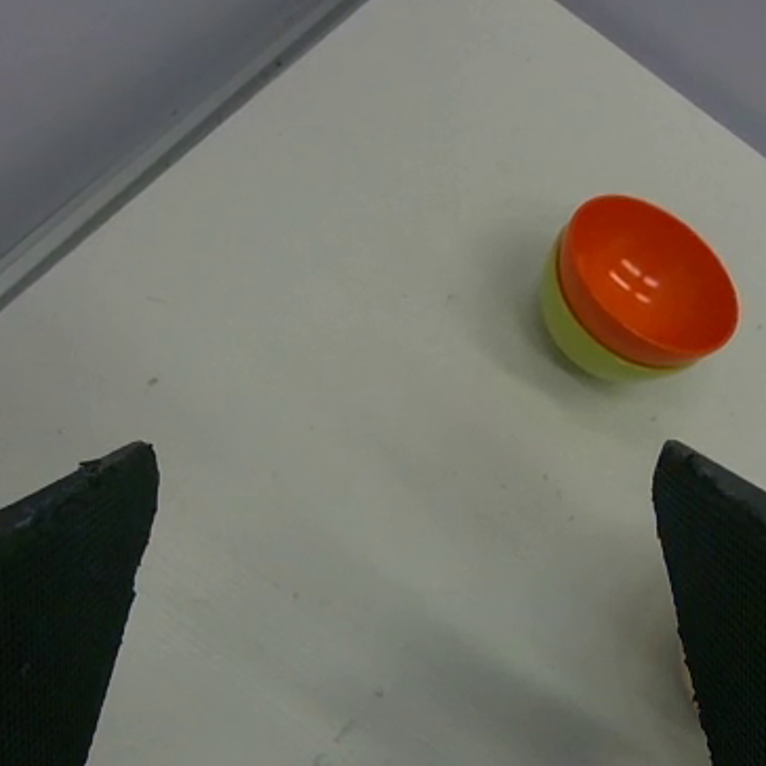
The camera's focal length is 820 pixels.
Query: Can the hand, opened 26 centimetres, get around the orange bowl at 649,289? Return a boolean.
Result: True
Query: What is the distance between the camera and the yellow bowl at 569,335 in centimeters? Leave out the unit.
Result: 46.8
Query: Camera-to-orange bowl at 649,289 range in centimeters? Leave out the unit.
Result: 50.1
